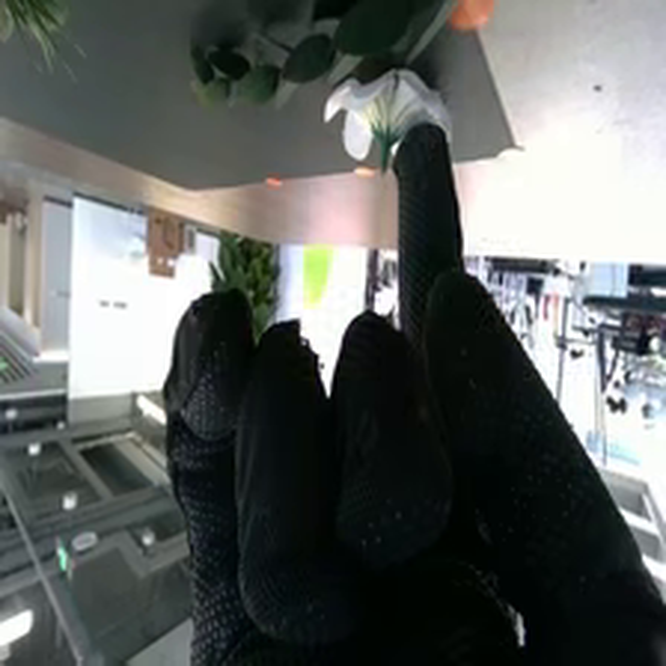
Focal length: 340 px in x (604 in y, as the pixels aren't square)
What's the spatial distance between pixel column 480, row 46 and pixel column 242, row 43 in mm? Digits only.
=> 90
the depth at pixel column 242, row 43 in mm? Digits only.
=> 134
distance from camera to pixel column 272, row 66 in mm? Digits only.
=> 132
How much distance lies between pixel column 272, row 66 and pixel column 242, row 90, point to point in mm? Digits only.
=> 13
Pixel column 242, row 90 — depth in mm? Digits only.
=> 134
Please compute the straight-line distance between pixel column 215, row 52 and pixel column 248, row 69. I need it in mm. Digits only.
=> 17
